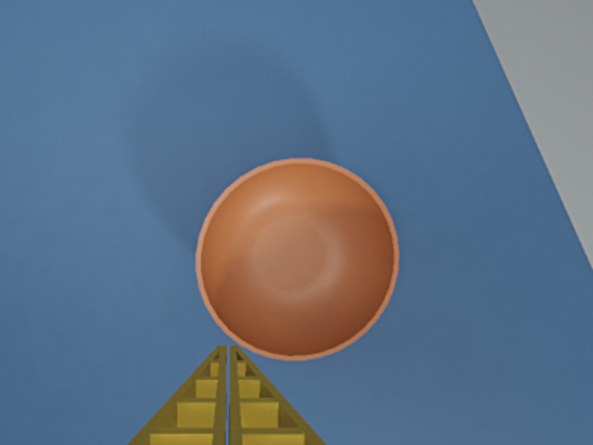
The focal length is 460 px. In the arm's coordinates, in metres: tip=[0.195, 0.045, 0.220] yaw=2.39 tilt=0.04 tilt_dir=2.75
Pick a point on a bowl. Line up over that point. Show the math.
Bowl: pixel (297, 259)
Spot straight below the gripper: (219, 270)
Gap right in the image ≈ 0.055 m
Gap up in the image ≈ 0.005 m
Image right, in the arm's axes = (cos(yaw), sin(yaw)) = (cos(2.39), sin(2.39)) = (-0.731, 0.683)
Image up, in the arm's axes = (-sin(yaw), cos(yaw)) = (-0.683, -0.731)
Move = gap right × image right + gap up × image up = 0.055 × (-0.731, 0.683) + 0.005 × (-0.683, -0.731) = (-0.044, 0.034) m
Goal = tip + move = (0.195, 0.045) + (-0.044, 0.034) = (0.151, 0.079) m
Distance to move = √((-0.044)² + 0.034²) = 0.056 m
Lined up already (within 0.02 m)? 0.056 ≥ 0.02, so no
